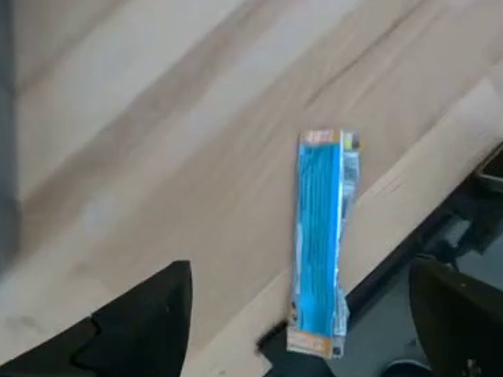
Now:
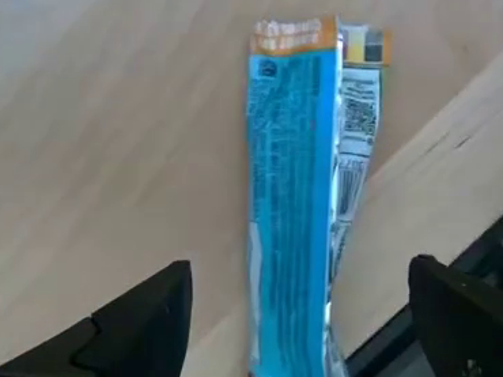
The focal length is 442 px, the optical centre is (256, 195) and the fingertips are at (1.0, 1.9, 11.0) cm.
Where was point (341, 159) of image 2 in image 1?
[342, 193]
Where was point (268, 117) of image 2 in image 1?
[308, 172]
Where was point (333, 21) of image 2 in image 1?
[339, 130]
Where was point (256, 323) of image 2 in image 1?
[298, 273]
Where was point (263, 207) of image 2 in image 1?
[305, 214]
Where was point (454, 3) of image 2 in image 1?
[391, 123]
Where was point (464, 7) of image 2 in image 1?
[395, 125]
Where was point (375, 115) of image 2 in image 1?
[357, 173]
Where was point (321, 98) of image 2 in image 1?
[333, 165]
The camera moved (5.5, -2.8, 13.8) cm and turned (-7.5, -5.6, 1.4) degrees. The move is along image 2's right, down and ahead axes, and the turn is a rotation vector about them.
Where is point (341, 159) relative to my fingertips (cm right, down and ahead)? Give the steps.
In image 1: (342, 193)
Lens distortion: small
Corrected for the turn = (342, 193) rotated by (7.5, 5.6, -1.4) degrees = (388, 131)
Parallax in x = 388 − 341 = 47 px
Pixels from centre = 388 − 256 = 132 px
Depth = (focal length × move right − pixels from centre × move ahead) / parallax = (442 × 5.5 − 132 × 13.8) / 47 = (2431 − 1821.6) / 47 = 609.4 / 47 = 13.0 cm
Right of the camera = (x − centre x) × depth / focal length = (341 − 256) × 13.0 / 442 = 2.5 cm
Down from the camera = (y − centre y) × depth / focal length = (159 − 195) × 13.0 / 442 = -1.1 cm
From the fingertips = (right, down, depth) − fingertips = (2.5, -1.1, 13.0) − (1.0, 1.9, 11.0) = (1.5, -3.0, 2.0) cm
Would the fingertips close on that exact spot? no
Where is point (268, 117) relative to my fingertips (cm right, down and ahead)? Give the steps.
In image 1: (308, 172)
Lens distortion: small
Corrected for the turn = (308, 172) rotated by (7.5, 5.6, -1.4) degrees = (352, 110)
Parallax in x = 352 − 268 = 84 px
Pixels from centre = 352 − 256 = 96 px
Depth = (focal length × move right − pixels from centre × move ahead) / parallax = (442 × 5.5 − 96 × 13.8) / 84 = (2431 − 1324.8) / 84 = 1106.2 / 84 = 13.2 cm
Right of the camera = (x − centre x) × depth / focal length = (268 − 256) × 13.2 / 442 = 0.4 cm
Down from the camera = (y − centre y) × depth / focal length = (117 − 195) × 13.2 / 442 = -2.3 cm
From the fingertips = (right, down, depth) − fingertips = (0.4, -2.3, 13.2) − (1.0, 1.9, 11.0) = (-0.6, -4.2, 2.2) cm
Would the fingertips close on that exact spot? no
